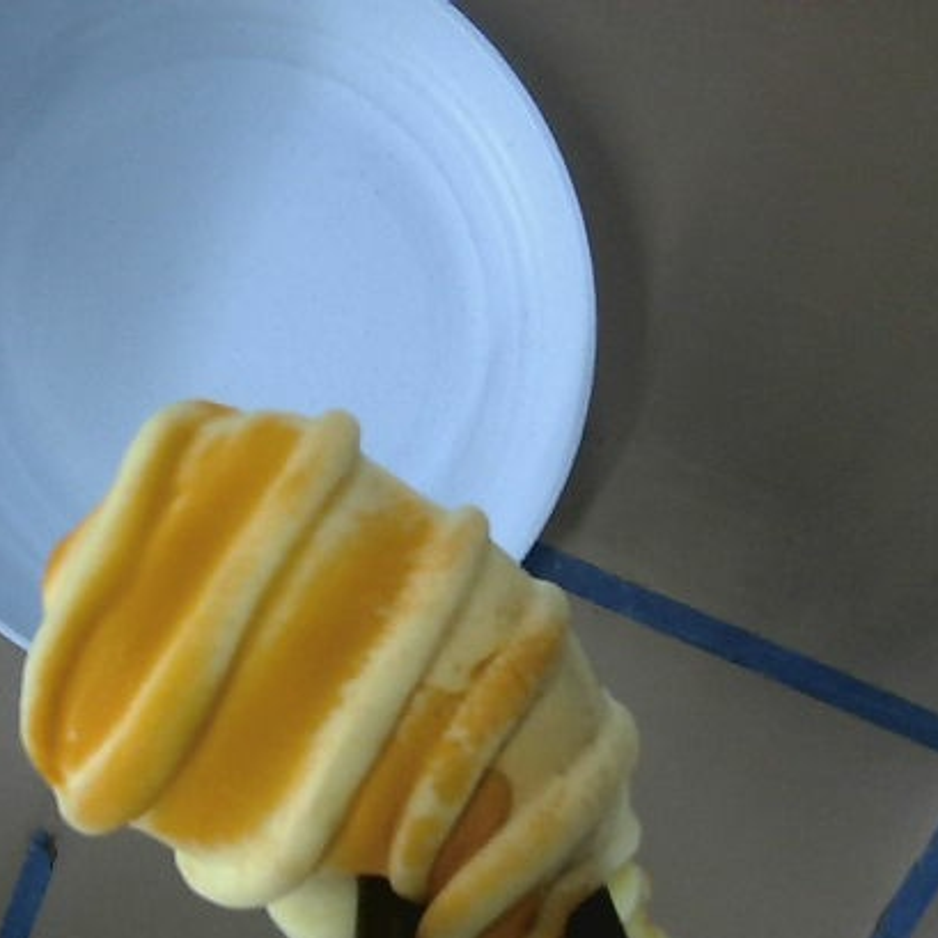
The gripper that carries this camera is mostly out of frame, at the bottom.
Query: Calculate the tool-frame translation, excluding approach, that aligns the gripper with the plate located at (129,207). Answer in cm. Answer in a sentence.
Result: Move 9 centimeters to the left and 14 centimeters up.
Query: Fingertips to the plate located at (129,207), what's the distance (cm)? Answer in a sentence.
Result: The plate is 22 centimeters away.
